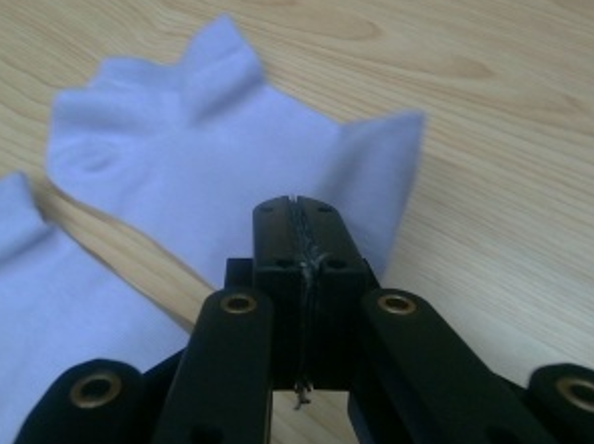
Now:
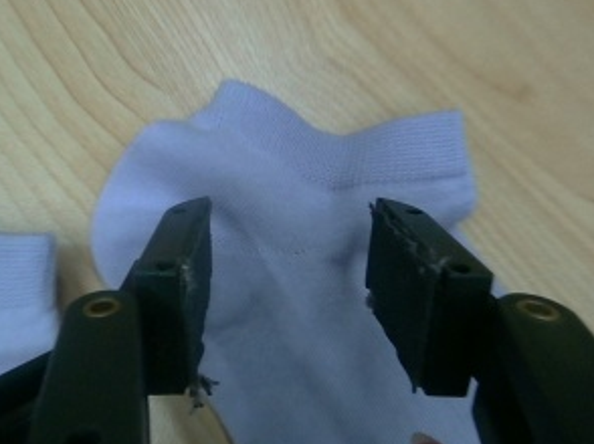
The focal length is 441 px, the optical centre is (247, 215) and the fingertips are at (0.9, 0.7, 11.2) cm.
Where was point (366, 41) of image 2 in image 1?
[186, 13]
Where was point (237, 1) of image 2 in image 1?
[99, 25]
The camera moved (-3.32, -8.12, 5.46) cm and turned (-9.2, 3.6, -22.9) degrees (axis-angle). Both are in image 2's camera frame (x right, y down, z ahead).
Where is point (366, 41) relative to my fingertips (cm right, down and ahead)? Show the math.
Same point in image 1: (186, 13)
Lens distortion: small
Corrected for the turn = (186, 13) rotated by (9.2, -3.6, 22.9) degrees = (258, -95)
Disparity in y = -95 - 41 = -136 px
Pixels from centre = -95 - 215 = -310 px
Depth = (focal length * move down - pixels from centre * move ahead) / disparity = (441 * (-8.12) - (-310) * 5.46) / (-136) = (-3580.92 - (-1692.6)) / (-136) = -1888.32 / (-136) = 13.9 cm
Right of the camera = (x - centre x) * depth / focal length = (366 - 247) * 13.9 / 441 = 3.8 cm
Down from the camera = (y - centre y) * depth / focal length = (41 - 215) * 13.9 / 441 = -5.5 cm
Offset = (right, down, depth) - fingertips = (3.8, -5.5, 13.9) - (0.9, 0.7, 11.2) = (2.9, -6.2, 2.7) cm
Would closing now pinch that exact spot? no
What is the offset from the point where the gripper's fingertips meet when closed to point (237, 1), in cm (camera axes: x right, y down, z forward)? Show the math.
Same point in image 1: (99, 25)
Lens distortion: small
Corrected for the turn = (99, 25) rotated by (9.2, -3.6, 22.9) degrees = (164, -125)
Disparity in y = -125 - 1 = -126 px
Pixels from centre = -125 - 215 = -340 px
Depth = (focal length * move down - pixels from centre * move ahead) / disparity = (441 * (-8.12) - (-340) * 5.46) / (-126) = (-3580.92 - (-1856.4)) / (-126) = -1724.52 / (-126) = 13.7 cm
Right of the camera = (x - centre x) * depth / focal length = (237 - 247) * 13.7 / 441 = -0.3 cm
Down from the camera = (y - centre y) * depth / focal length = (1 - 215) * 13.7 / 441 = -6.6 cm
Offset = (right, down, depth) - fingertips = (-0.3, -6.6, 13.7) - (0.9, 0.7, 11.2) = (-1.2, -7.3, 2.5) cm
Would closing now pinch that exact spot? no
